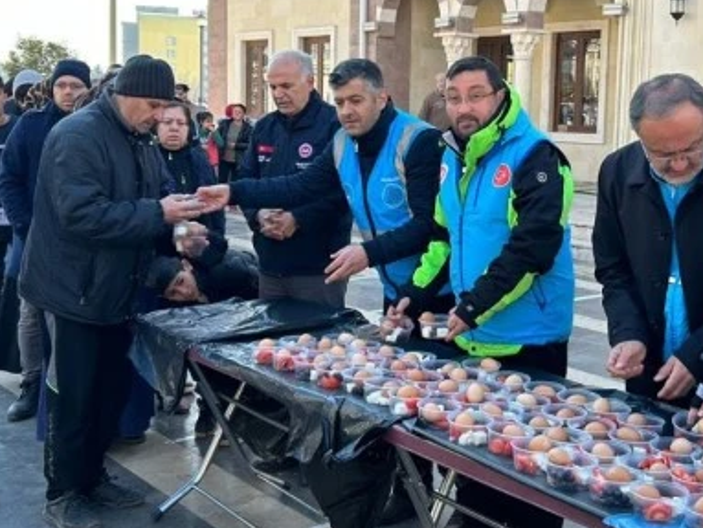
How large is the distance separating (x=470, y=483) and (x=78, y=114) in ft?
6.62

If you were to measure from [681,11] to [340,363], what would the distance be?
1058 centimetres

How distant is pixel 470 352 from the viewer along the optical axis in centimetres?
334

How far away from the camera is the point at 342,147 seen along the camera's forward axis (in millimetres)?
4086

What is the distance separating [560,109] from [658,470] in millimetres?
15487

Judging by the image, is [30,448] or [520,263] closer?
[520,263]

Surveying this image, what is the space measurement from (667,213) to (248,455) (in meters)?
2.15

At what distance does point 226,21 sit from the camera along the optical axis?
21.6 meters

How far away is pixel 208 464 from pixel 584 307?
4.84m

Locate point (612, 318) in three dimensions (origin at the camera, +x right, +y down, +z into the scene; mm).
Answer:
(820, 170, 2923)

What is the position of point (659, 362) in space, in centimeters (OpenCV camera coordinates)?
(96, 31, 291)

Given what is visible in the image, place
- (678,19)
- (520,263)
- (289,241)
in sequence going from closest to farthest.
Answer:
(520,263)
(289,241)
(678,19)

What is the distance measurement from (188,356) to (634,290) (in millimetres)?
1663

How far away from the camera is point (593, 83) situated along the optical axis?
1626 cm

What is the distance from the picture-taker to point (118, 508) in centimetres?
400

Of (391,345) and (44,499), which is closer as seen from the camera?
(391,345)

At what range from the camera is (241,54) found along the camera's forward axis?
21377 mm

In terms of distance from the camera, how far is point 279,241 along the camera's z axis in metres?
4.47

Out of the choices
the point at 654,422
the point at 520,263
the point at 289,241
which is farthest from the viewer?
the point at 289,241

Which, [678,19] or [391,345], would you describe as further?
[678,19]

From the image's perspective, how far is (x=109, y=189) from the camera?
3.68 m

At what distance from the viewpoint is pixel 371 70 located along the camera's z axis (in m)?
3.84

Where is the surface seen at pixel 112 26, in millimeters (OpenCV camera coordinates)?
(-6174, -6198, 24720)
